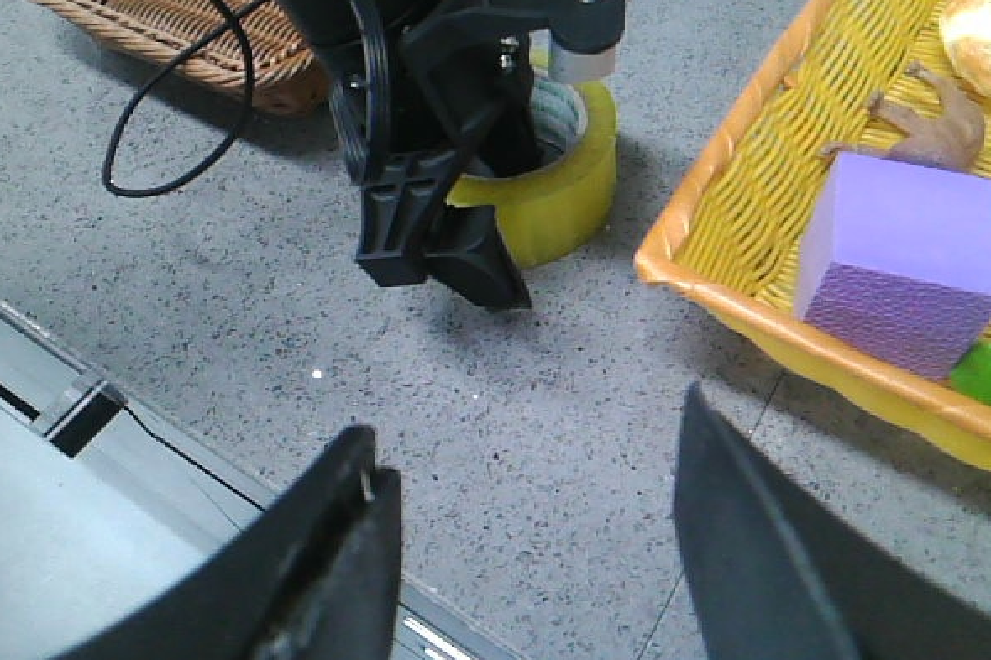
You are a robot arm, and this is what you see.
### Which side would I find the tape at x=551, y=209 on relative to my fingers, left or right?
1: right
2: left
1

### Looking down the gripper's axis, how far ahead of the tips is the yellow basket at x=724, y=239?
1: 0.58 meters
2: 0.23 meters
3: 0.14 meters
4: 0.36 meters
2

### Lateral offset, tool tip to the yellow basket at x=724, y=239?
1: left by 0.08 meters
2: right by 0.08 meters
2

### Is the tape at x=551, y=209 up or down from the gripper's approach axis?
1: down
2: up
1

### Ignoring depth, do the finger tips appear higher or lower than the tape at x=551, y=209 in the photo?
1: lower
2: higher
1

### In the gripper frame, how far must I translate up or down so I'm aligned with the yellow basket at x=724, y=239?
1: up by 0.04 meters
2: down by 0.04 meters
2

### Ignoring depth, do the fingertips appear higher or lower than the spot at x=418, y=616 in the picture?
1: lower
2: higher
2

